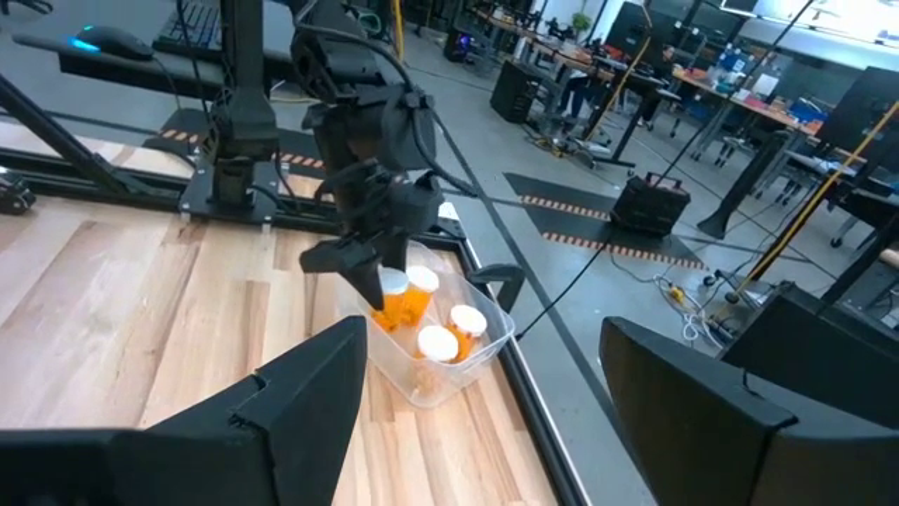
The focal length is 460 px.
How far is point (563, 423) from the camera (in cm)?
167.9
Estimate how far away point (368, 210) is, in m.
0.464
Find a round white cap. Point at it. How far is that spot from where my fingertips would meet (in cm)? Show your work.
Where the fingertips would meet: at (490, 332), depth ≈ 10.9 cm
Round white cap: at (438, 343), depth ≈ 49.4 cm
Ahead = object depth − fingertip depth = 49.4 − 10.9 = 38.5 cm
Right of the fingertips ≈ -1.8 cm
Down from the fingertips ≈ 7.7 cm
Distance = √(ahead² + right² + down²) = √(38.5² + (-1.8)² + 7.7²) = 39.3 cm
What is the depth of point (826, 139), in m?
2.653
